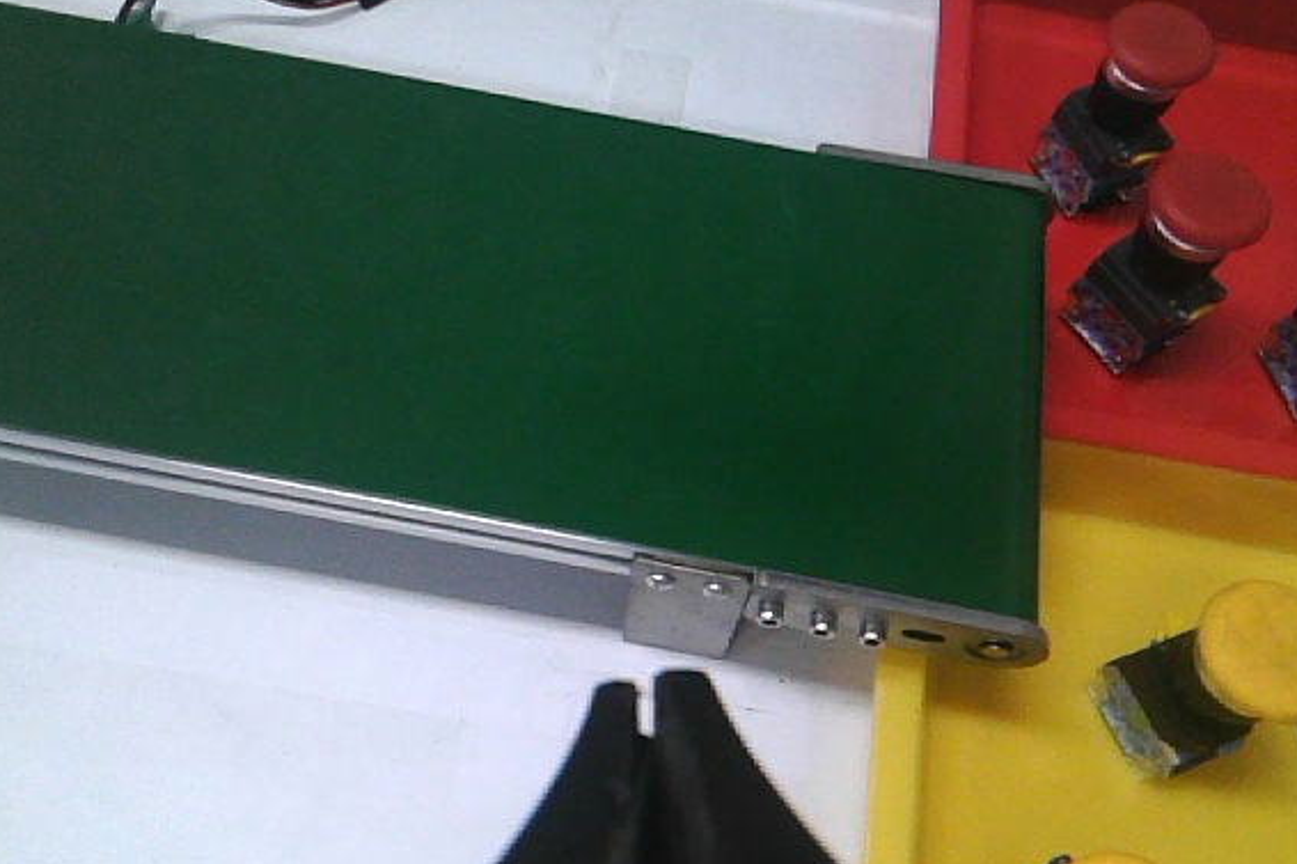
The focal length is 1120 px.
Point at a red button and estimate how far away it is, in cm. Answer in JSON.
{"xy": [1160, 46], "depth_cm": 38.9}
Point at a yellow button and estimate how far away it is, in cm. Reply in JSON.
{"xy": [1272, 654], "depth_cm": 29.1}
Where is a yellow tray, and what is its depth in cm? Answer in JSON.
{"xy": [1002, 771], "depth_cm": 34.7}
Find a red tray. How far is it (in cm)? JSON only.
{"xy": [1286, 104], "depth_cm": 48.4}
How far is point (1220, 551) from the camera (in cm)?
38.6
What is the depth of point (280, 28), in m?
0.48
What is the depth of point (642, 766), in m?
0.09
